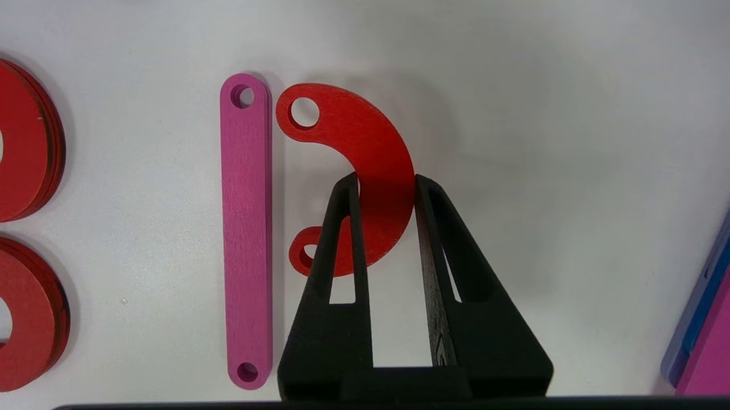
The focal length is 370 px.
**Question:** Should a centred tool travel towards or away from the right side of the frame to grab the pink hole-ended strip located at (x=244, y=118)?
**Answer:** away from

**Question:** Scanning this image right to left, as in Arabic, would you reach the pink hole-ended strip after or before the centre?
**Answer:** after

